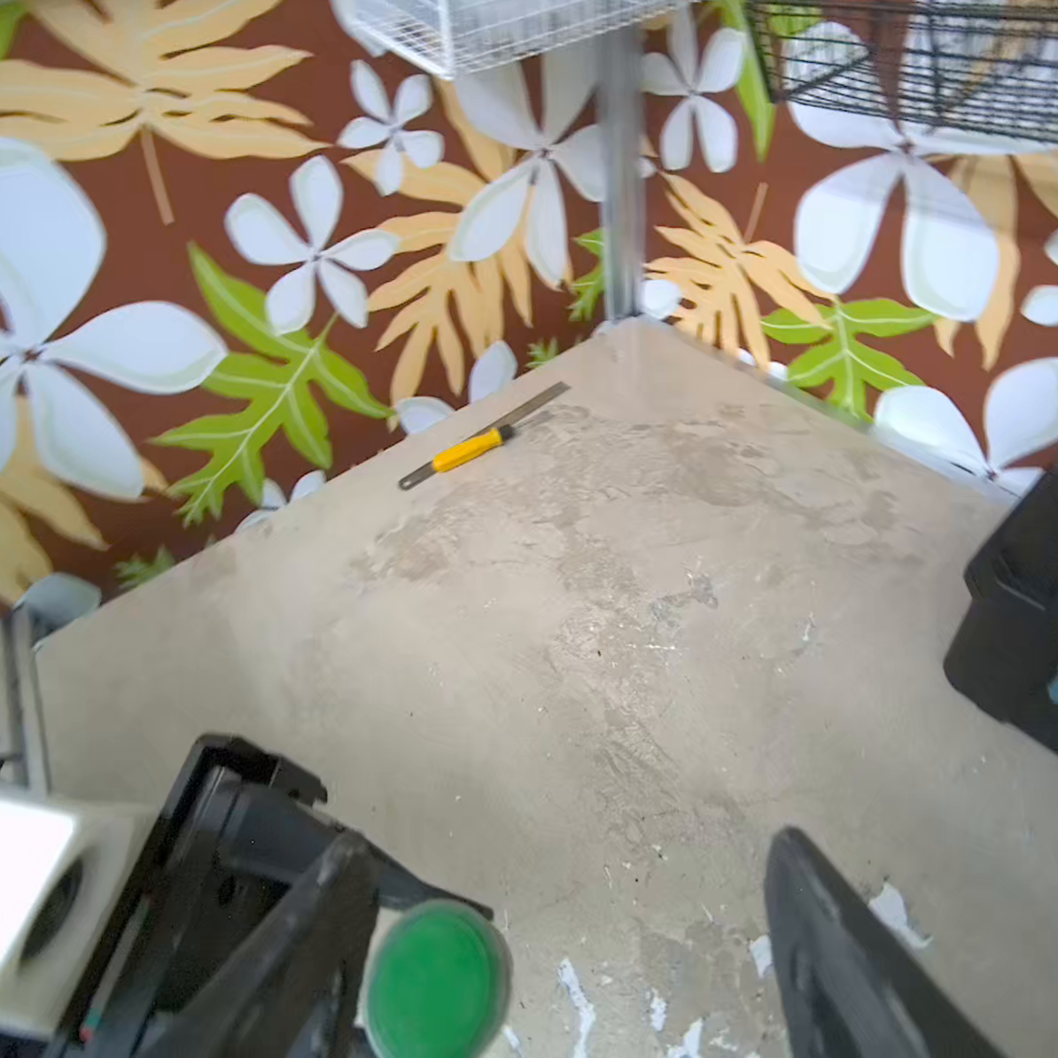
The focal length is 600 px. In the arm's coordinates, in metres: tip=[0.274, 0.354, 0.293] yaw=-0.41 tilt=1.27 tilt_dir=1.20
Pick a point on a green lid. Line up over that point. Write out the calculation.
Green lid: at (440, 963)
Going straight down, the gripper lands: below the image
Gap right in the image ≈ -0.038 m
Gap up in the image ≈ 0.001 m
Image right, in the arm's axes = (cos(yaw), sin(yaw)) = (cos(-0.41), sin(-0.41)) = (0.917, -0.399)
Image up, in the arm's axes = (-sin(yaw), cos(yaw)) = (0.399, 0.917)
Move = gap right × image right + gap up × image up = -0.038 × (0.917, -0.399) + 0.001 × (0.399, 0.917) = (-0.034, 0.016) m
Target = tip + move = (0.274, 0.354) + (-0.034, 0.016) = (0.240, 0.370) m
Distance to move = √((-0.034)² + 0.016²) = 0.038 m
Lined up before moving (within 0.02 m)? 0.038 ≥ 0.02, so no
